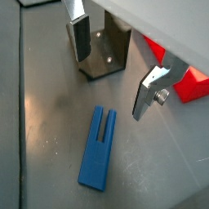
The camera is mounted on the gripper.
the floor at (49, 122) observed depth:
9.1 in
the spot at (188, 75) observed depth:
9.0 in
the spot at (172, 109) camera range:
9.6 in
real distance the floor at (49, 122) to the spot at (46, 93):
2.1 in
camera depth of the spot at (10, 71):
10.1 in
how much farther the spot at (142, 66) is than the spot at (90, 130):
3.3 in
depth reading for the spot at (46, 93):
10.2 in
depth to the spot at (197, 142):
8.5 in
